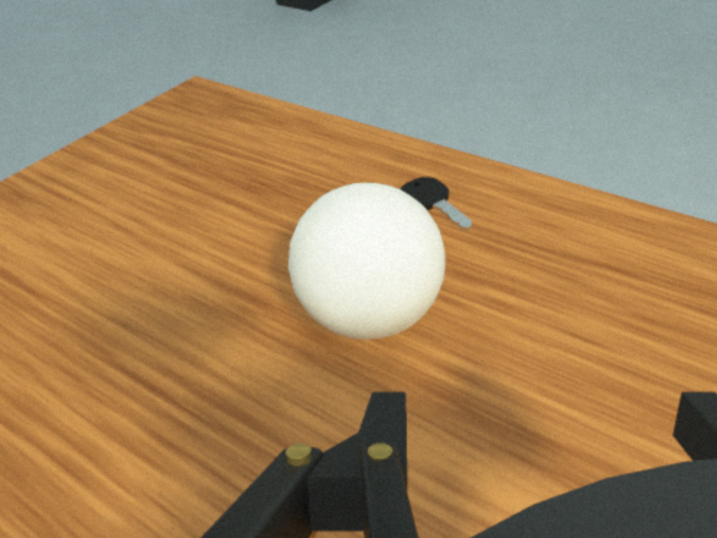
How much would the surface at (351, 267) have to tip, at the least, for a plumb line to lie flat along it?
40°
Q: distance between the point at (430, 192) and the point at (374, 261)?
5 inches
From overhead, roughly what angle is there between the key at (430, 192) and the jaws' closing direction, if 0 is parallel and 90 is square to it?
55°
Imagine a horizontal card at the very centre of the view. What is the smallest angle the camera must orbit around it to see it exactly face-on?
46°
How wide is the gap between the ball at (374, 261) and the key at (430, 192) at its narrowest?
2 inches
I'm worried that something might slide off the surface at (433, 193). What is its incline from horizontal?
1°
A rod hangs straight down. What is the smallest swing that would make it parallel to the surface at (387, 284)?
27°
